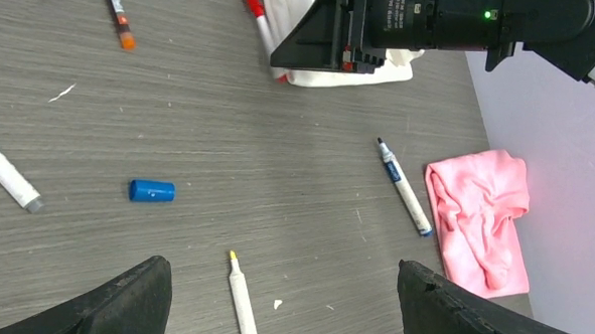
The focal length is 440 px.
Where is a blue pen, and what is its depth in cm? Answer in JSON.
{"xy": [403, 185], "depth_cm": 53.8}
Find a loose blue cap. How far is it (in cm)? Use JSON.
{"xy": [152, 190], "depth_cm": 32.6}
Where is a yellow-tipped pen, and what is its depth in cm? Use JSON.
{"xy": [246, 317], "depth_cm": 36.0}
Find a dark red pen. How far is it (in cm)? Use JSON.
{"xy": [116, 6], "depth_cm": 34.7}
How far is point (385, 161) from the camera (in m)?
0.535
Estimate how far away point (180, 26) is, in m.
0.394
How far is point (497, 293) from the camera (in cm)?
63.2
